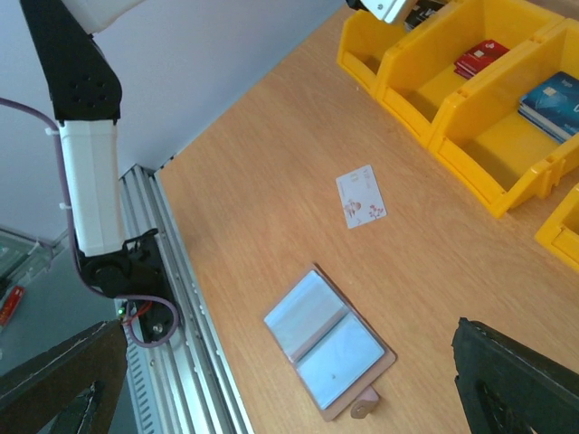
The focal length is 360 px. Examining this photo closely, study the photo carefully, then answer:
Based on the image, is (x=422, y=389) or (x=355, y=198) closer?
(x=422, y=389)

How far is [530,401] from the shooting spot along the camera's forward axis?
0.066 m

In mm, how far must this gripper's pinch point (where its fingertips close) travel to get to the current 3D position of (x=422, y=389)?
329

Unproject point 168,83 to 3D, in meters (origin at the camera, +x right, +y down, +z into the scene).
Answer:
(-0.235, -0.261, 0.704)

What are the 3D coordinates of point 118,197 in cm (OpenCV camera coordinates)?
(-21.7, -2.2, 45.5)

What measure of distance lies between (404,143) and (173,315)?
0.423 m

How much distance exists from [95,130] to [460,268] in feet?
1.411

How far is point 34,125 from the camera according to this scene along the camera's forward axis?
64.5 cm

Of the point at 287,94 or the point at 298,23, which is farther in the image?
the point at 298,23

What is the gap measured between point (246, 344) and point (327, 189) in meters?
0.243

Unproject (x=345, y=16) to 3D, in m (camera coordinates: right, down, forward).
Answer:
(0.109, -0.372, 0.664)

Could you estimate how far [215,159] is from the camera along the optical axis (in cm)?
67.4

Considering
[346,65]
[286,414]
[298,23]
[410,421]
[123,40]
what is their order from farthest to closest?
[298,23] > [123,40] > [346,65] > [286,414] > [410,421]

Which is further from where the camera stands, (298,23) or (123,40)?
(298,23)

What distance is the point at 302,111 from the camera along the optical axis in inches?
24.10

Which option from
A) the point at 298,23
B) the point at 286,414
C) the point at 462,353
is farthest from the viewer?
the point at 298,23

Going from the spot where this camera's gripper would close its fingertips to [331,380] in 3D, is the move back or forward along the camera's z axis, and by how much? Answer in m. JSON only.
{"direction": "forward", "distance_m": 0.303}

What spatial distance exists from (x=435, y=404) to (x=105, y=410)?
353 mm

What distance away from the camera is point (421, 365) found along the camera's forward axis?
1.205 ft

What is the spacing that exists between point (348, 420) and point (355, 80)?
0.487 meters

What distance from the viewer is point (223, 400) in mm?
464

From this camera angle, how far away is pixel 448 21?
1.472ft

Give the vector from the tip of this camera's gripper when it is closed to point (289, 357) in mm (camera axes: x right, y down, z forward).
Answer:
(2, 142, 340)

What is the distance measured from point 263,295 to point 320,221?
0.429 ft

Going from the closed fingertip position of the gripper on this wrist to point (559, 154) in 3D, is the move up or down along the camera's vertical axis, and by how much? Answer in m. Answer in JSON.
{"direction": "up", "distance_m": 0.089}

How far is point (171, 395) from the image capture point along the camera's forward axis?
0.498 metres

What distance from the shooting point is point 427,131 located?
430mm
